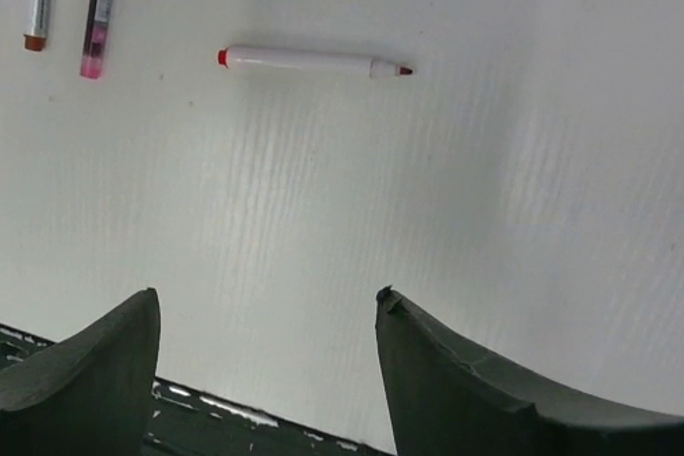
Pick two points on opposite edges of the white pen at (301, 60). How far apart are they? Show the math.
True span ~ 8.6 cm
Edge pixels: (218, 55), (409, 68)
Apparent span = sqrt((409 - 218)**2 + (68 - 55)**2) = 191 px
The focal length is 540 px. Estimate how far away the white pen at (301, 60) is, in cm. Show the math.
Distance from the camera = focal length * true span / apparent span = 540 * 8.6 / 191 = 24.3 cm
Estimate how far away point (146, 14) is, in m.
0.262
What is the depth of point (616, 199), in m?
0.217
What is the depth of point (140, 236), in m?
0.297
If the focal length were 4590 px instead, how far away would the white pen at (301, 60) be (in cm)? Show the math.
Distance from the camera = focal length * true span / apparent span = 4590 * 8.6 / 191 = 206.7 cm
